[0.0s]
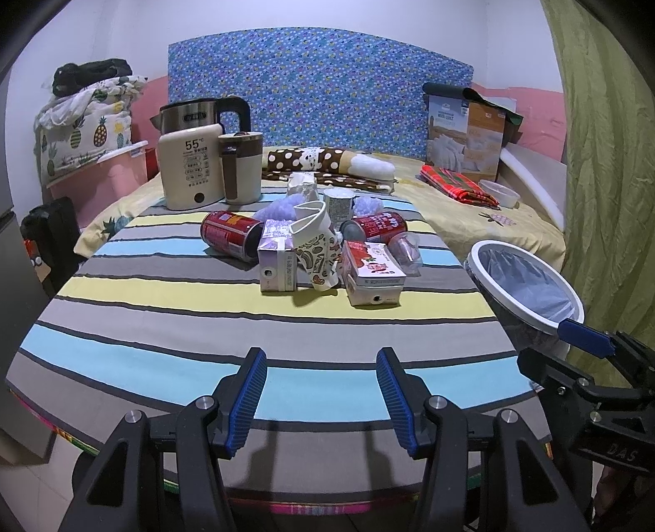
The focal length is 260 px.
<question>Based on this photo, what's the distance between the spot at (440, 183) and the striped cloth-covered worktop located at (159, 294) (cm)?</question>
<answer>105.9</answer>
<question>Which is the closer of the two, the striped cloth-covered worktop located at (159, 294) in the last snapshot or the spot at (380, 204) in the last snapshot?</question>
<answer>striped cloth-covered worktop located at (159, 294) in the last snapshot</answer>
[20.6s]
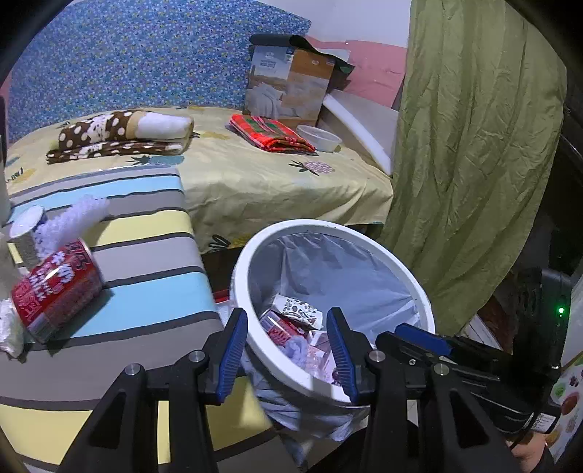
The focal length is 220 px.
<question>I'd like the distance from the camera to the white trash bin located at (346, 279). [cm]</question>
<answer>34.1</answer>
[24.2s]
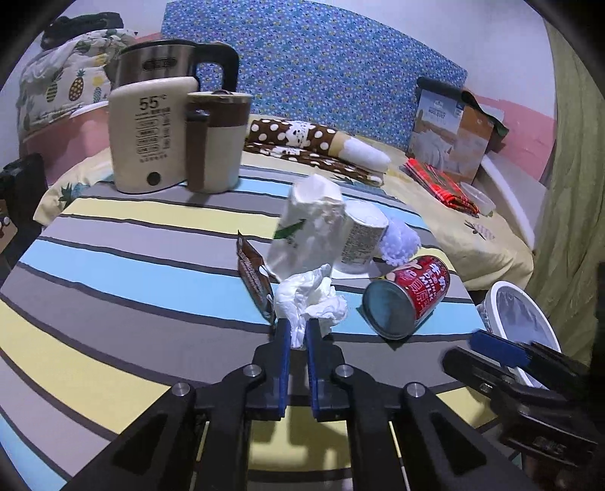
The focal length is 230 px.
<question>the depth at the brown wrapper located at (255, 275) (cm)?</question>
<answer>17.4</answer>
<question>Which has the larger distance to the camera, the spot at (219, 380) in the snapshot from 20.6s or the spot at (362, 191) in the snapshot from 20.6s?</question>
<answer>spot at (362, 191) in the snapshot from 20.6s</answer>
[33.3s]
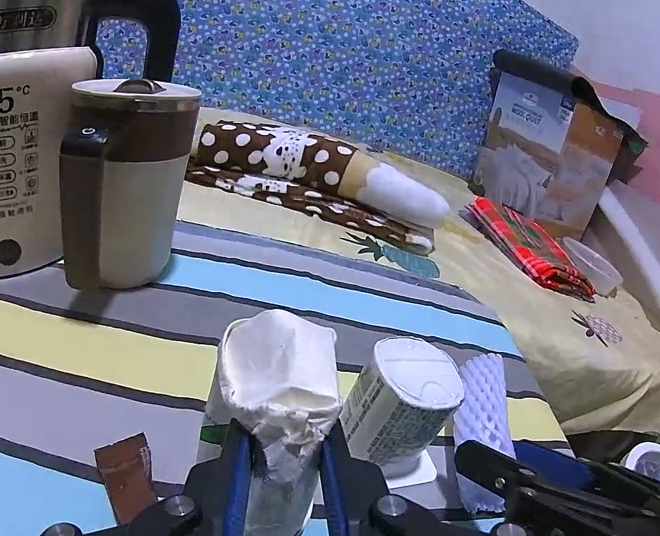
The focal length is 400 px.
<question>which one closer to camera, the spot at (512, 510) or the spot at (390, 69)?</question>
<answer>spot at (512, 510)</answer>
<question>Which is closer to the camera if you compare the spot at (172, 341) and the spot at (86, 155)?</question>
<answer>spot at (86, 155)</answer>
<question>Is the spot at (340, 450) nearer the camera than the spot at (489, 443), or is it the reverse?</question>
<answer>spot at (340, 450)</answer>
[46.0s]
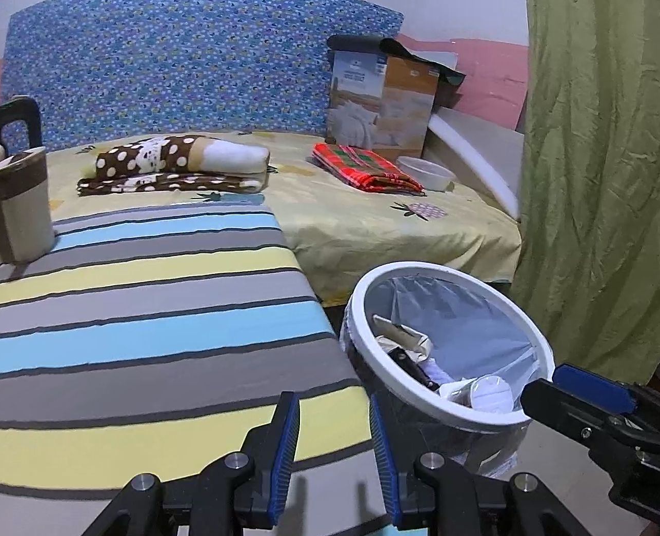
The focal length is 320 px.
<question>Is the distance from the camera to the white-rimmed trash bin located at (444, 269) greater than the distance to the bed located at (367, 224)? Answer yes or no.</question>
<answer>no</answer>
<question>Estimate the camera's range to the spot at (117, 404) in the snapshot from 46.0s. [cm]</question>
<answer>16.5</answer>
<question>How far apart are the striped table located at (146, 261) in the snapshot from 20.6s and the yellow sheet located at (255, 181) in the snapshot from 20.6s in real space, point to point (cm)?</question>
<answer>41.3</answer>
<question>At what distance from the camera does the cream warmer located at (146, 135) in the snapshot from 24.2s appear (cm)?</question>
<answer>21.2</answer>
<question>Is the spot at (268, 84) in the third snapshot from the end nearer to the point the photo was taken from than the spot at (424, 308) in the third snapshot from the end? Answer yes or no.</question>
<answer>no</answer>
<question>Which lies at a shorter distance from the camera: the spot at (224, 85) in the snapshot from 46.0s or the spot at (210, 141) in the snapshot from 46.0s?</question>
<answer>spot at (210, 141) in the snapshot from 46.0s</answer>
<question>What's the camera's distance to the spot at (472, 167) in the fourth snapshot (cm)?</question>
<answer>147.4</answer>
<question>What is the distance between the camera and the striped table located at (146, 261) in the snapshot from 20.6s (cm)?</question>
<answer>18.3</answer>
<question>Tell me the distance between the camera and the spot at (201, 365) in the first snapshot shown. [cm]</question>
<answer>17.4</answer>
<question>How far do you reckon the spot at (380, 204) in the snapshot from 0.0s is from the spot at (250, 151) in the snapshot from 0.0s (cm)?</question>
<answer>25.0</answer>
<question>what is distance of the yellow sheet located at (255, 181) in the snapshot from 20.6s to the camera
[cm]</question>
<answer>54.5</answer>
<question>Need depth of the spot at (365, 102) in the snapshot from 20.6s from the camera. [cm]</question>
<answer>92.8</answer>
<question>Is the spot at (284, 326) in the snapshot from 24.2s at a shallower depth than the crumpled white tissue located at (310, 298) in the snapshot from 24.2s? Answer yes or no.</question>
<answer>yes</answer>
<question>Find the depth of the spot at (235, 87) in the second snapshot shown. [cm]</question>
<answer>108.8</answer>
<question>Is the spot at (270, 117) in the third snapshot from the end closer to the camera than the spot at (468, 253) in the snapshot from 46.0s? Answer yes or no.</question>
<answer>no</answer>
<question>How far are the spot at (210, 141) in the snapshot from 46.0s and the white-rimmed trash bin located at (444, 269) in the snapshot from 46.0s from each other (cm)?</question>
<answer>62.4</answer>
